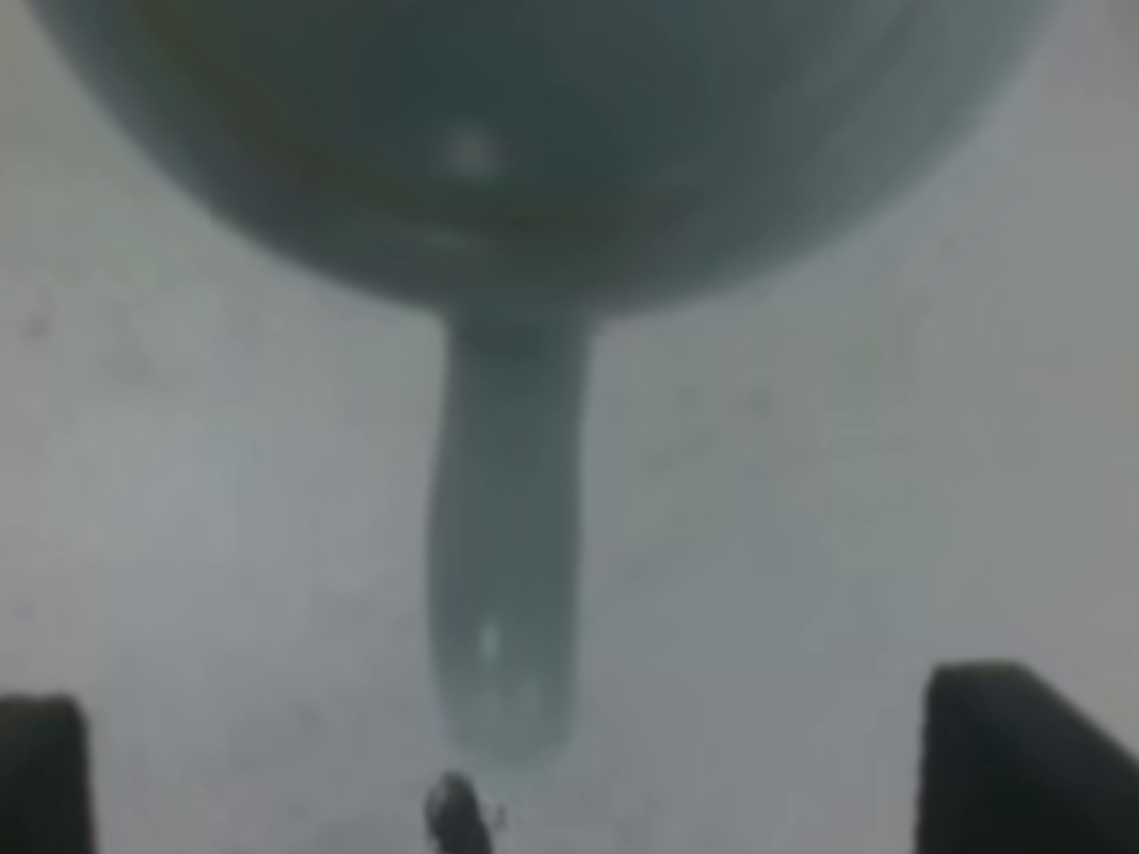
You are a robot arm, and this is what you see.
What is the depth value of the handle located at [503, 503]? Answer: Looks like 19.8 cm.
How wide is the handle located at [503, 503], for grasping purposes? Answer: It's about 1.5 cm across.
